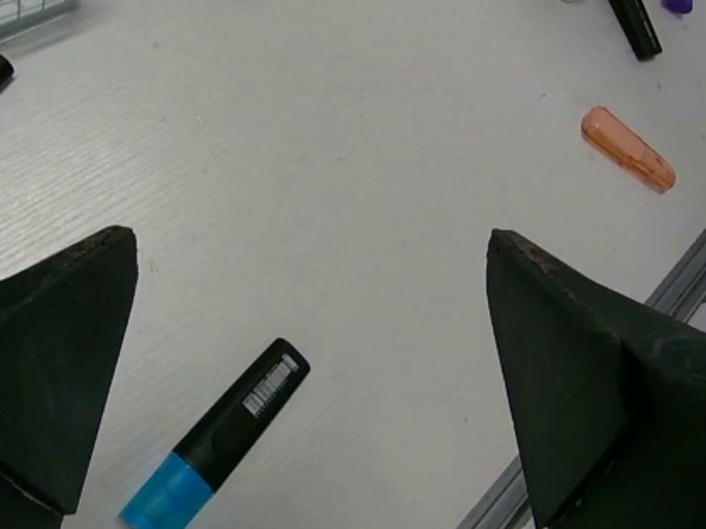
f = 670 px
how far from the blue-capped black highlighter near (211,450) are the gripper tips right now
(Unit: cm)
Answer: 19.0
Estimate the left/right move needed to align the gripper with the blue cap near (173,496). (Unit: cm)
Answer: 6.3 left
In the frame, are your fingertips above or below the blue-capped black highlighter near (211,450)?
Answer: above
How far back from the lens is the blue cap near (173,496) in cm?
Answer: 28.4
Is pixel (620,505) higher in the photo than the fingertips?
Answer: no
